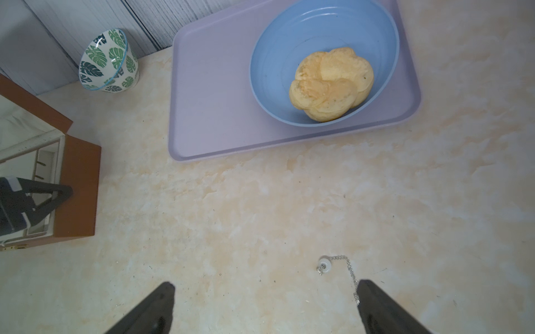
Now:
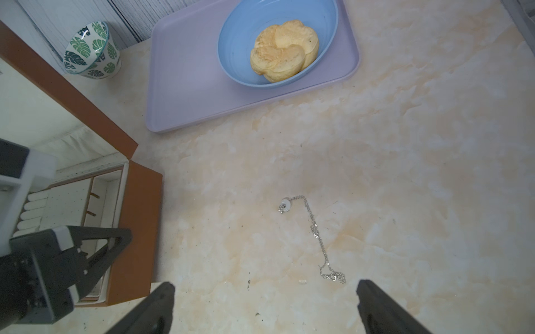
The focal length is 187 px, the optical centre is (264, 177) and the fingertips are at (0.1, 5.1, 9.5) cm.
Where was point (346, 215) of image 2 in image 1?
[397, 287]
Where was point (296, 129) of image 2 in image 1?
[339, 175]
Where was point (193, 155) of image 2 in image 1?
[220, 191]
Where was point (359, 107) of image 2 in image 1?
[417, 158]
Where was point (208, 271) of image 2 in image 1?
[237, 326]
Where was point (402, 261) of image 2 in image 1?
out of view
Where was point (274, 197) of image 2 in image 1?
[312, 253]
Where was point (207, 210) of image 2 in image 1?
[235, 257]
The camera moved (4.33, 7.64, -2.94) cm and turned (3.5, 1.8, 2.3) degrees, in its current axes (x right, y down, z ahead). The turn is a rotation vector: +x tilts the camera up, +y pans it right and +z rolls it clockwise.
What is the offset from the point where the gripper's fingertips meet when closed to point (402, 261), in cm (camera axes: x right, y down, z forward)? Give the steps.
Match in image 1: out of view, so can't triangulate
Depth ≈ 20.9 cm
Right of the camera ≈ 15.5 cm
Down from the camera ≈ 8.7 cm
Offset = (right, down, depth) − fingertips = (15.5, 8.7, 20.9) − (0.1, 5.1, 9.5) = (15.4, 3.6, 11.4) cm
Would closing now pinch that exact spot? no
